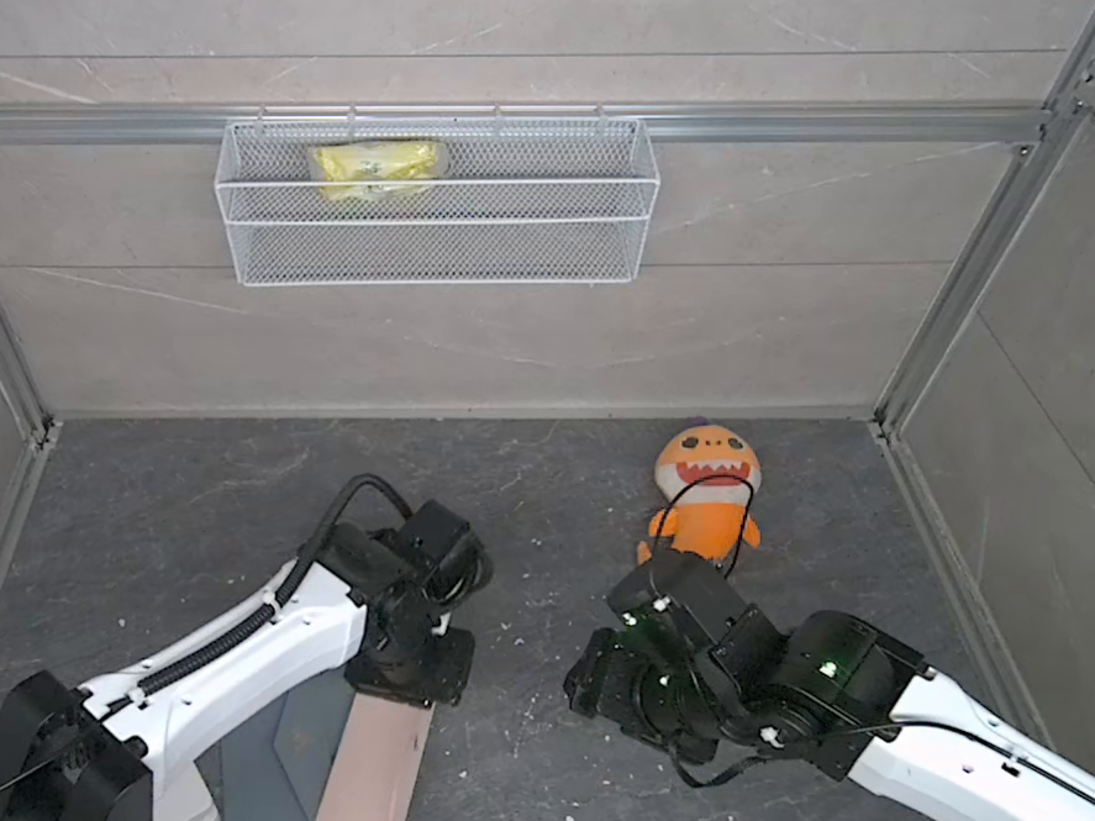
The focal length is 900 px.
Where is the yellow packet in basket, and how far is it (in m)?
(380, 173), 0.853 m
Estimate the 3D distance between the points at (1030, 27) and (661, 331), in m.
0.471
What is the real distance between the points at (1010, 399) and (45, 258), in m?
1.141
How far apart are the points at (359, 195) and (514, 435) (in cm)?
42.4
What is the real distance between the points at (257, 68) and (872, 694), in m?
0.792
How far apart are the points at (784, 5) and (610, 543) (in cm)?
59.5
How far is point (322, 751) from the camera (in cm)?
91.0
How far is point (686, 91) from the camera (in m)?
0.925
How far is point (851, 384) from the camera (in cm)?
124.1
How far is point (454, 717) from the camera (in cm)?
95.4
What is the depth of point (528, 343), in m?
1.187
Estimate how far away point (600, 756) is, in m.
0.928
